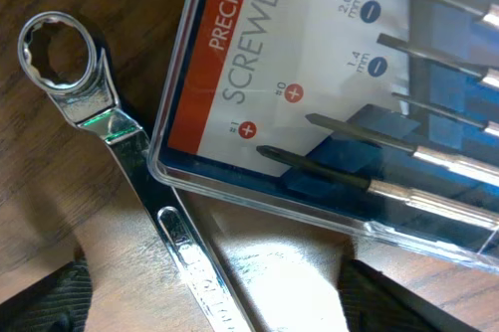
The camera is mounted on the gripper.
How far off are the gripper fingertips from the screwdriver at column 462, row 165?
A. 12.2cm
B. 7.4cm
B. 7.4cm
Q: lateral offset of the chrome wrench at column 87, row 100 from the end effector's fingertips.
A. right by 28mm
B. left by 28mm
B. left by 28mm
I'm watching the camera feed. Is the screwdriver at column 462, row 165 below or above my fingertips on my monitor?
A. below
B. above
B. above
